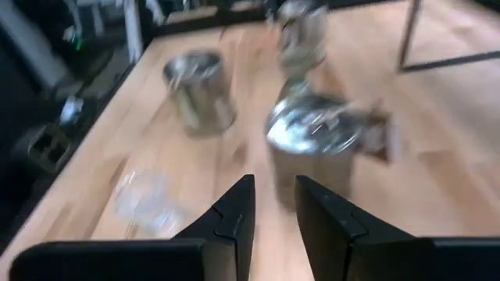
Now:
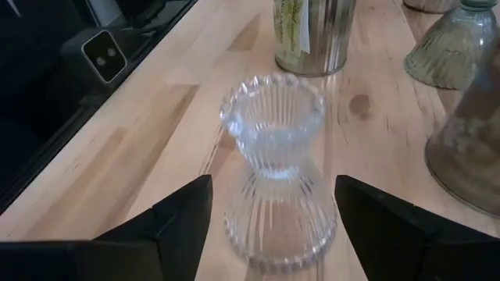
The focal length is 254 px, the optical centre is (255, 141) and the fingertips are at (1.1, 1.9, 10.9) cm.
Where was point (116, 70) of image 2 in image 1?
[59, 156]
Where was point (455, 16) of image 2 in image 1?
[289, 87]
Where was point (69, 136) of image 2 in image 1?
[25, 216]
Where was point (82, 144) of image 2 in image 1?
[37, 221]
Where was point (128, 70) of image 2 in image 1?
[70, 151]
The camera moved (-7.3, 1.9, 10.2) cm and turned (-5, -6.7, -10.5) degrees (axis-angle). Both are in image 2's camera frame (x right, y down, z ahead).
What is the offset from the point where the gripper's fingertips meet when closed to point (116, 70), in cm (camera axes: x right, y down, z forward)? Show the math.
In image 1: (59, 156)
Lens distortion: small
Without the rotation = (59, 156) rotated by (5, 6.7, 10.5) degrees = (104, 103)
Shift in y = 103 - 70 = 33 px
Pixels from centre = 103 - 141 = -38 px
Depth = (focal length × move down - pixels from centre × move ahead) / shift = (254 × 1.9 - (-38) × 10.2) / 33 = (482.6 - (-387.6)) / 33 = 870.2 / 33 = 26.4 cm
Right of the camera ≈ -14.7 cm
Down from the camera ≈ -7.4 cm
From the fingertips = (right, down, depth) - fingertips = (-14.7, -7.4, 26.4) - (1.1, 1.9, 10.9) = (-15.8, -9.3, 15.5) cm
Between the fingers? no
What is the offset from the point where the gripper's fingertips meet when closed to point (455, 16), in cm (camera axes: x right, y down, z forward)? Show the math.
In image 1: (289, 87)
Lens distortion: small
Without the rotation = (289, 87) rotated by (5, 6.7, 10.5) degrees = (333, 72)
Shift in x = 333 - 455 = -122 px
Pixels from centre = 333 - 255 = 78 px
Depth = (focal length × move right - pixels from centre × move ahead) / shift = (254 × (-7.3) - 78 × 10.2) / (-122) = (-1854.2 - 795.6) / (-122) = -2649.8 / (-122) = 21.7 cm
Right of the camera ≈ 17.3 cm
Down from the camera ≈ -10.8 cm
From the fingertips = (right, down, depth) - fingertips = (17.3, -10.8, 21.7) - (1.1, 1.9, 10.9) = (16.2, -12.7, 10.8) cm
Between the fingers? no
